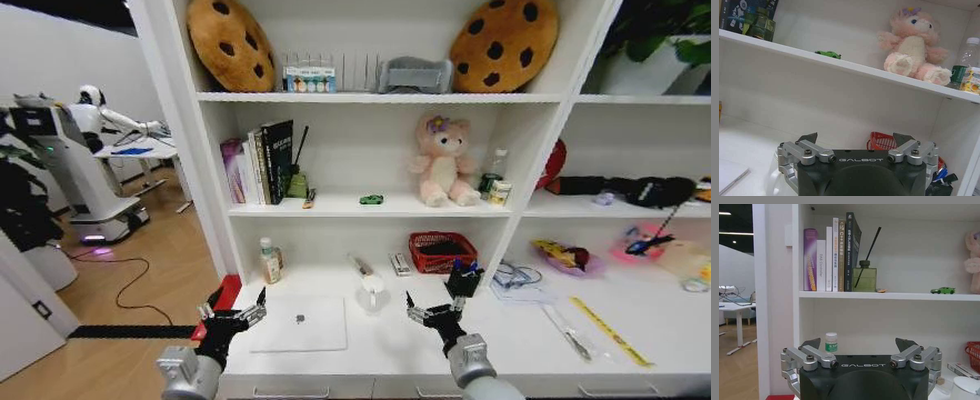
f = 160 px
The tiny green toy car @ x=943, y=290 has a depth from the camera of 557 millimetres.
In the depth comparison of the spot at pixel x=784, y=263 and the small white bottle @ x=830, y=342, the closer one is the small white bottle @ x=830, y=342.
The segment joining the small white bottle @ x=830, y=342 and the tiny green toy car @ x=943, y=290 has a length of 426 millimetres.
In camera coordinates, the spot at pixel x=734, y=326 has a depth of 4244 millimetres.
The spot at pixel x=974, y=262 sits 625 millimetres from the camera.
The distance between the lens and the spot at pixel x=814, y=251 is 532 millimetres.
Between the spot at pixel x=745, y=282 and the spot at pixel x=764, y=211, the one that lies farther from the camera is the spot at pixel x=745, y=282.
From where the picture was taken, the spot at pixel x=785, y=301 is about 735 millimetres away.
